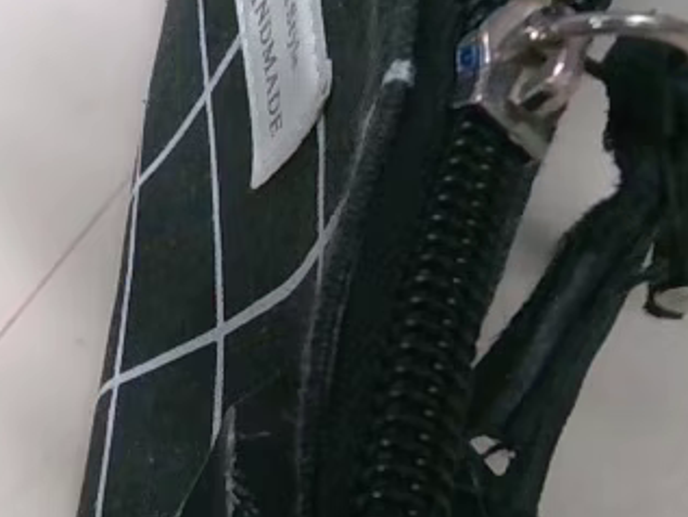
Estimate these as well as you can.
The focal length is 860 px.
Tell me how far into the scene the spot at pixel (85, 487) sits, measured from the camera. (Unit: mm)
about 154 millimetres
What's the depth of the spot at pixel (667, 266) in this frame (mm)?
about 90 millimetres
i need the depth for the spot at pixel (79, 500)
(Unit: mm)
about 154 millimetres
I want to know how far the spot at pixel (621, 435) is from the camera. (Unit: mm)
about 115 millimetres
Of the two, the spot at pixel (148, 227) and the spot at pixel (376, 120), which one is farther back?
the spot at pixel (148, 227)
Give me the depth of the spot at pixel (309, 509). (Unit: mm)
about 67 millimetres
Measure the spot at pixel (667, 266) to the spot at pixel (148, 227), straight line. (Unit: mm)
about 105 millimetres
